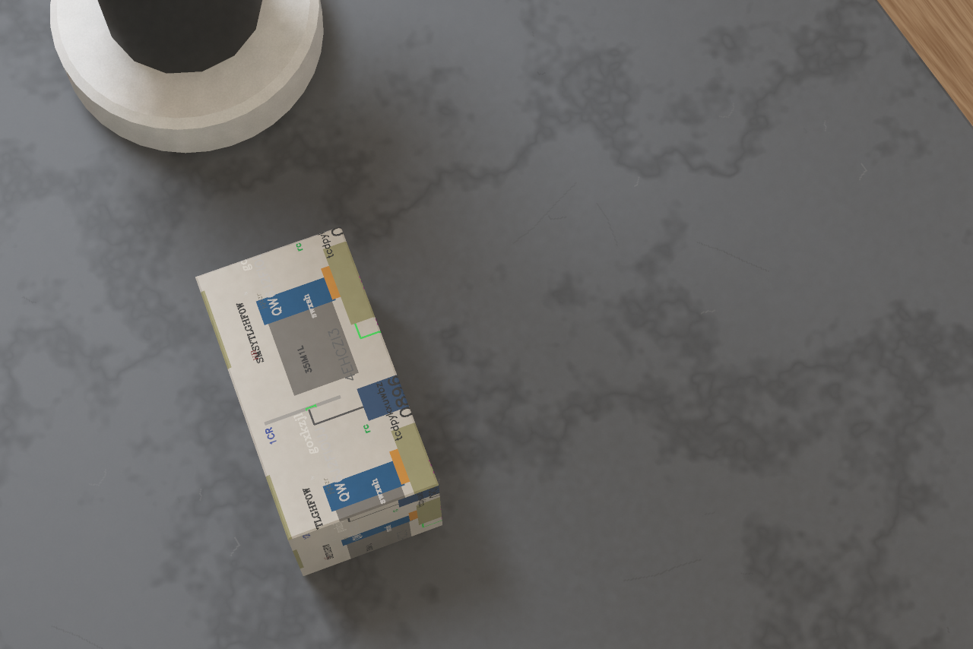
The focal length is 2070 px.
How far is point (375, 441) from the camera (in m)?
0.860
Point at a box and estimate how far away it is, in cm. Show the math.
Location: (321, 400)
Endpoints: (271, 251), (376, 549)
Size in pixels = sqrt((376 - 271)**2 + (549 - 251)**2) = 316 px
Actual size ~ 13.9 cm
Distance from the camera = focal length * actual size / size in pixels = 2070 * 13.9 / 316 = 91.1 cm
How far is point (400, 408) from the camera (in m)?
0.864
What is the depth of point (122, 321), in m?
0.956
